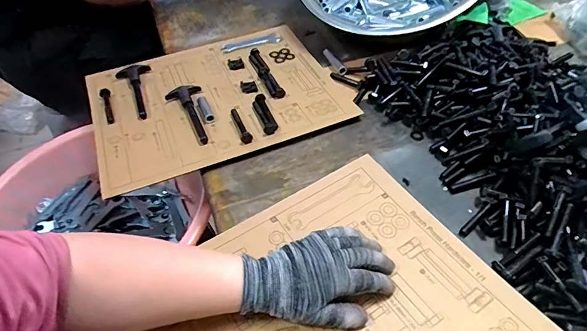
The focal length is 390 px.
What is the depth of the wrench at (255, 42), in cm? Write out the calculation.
Edges: (220, 49), (281, 36)
Real span across the view: about 11.6 cm
Apparent span = sqrt((281 - 220)^2 + (49 - 36)^2) = 62 px
Distance = focal length * real span / apparent span = 390 * 11.6 / 62 = 73.0 cm
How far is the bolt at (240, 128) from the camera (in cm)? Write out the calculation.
Edges: (230, 110), (250, 143)
Real span across the view: about 5.5 cm
Apparent span = sqrt((250 - 230)^2 + (143 - 110)^2) = 39 px
Distance = focal length * real span / apparent span = 390 * 5.5 / 39 = 55.0 cm
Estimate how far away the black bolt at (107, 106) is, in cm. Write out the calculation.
Edges: (104, 88), (109, 124)
Real span across the view: about 5.7 cm
Apparent span = sqrt((109 - 104)^2 + (124 - 88)^2) = 36 px
Distance = focal length * real span / apparent span = 390 * 5.7 / 36 = 61.8 cm
